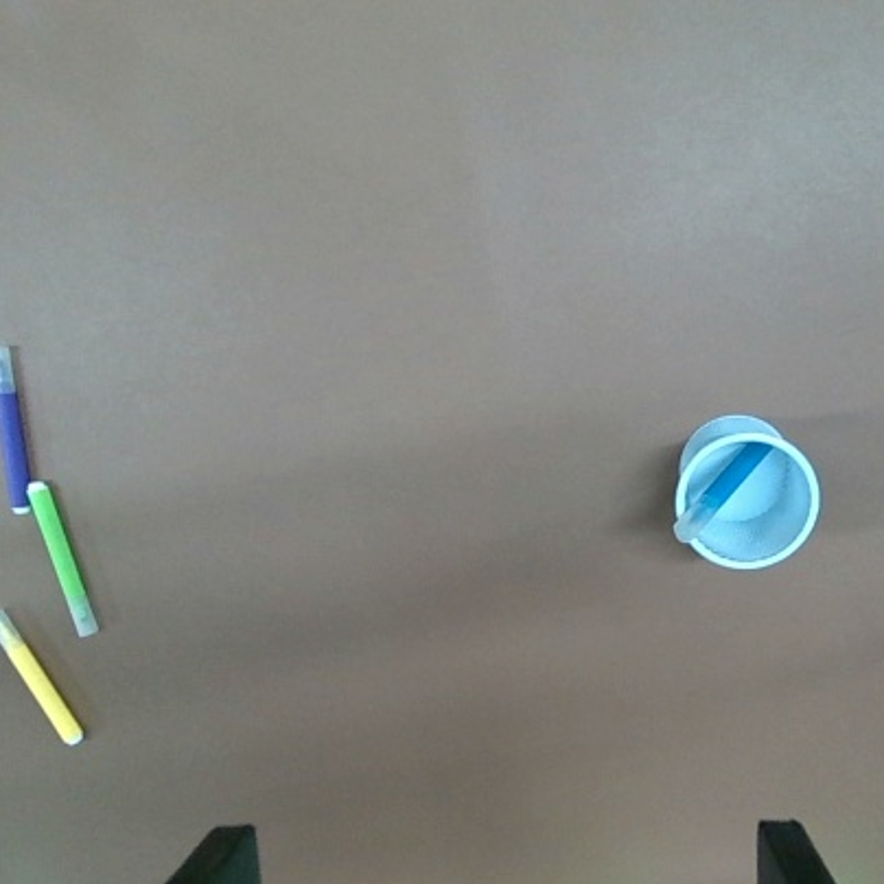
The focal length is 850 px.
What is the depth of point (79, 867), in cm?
79.0
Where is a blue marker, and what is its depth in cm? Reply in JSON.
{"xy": [718, 493], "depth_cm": 59.2}
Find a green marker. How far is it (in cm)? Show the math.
Location: (42, 502)
Endpoints: (36, 483), (88, 636)
Apparent size = √((88 − 36)² + (636 − 483)²) = 162 px
Actual size ≈ 13.3 cm
Distance from the camera = focal length × actual size ÷ apparent size = 850 × 13.3 ÷ 162 = 69.8 cm
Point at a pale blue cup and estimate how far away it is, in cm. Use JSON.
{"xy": [766, 519], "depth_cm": 61.4}
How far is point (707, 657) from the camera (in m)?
0.68
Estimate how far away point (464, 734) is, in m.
0.72
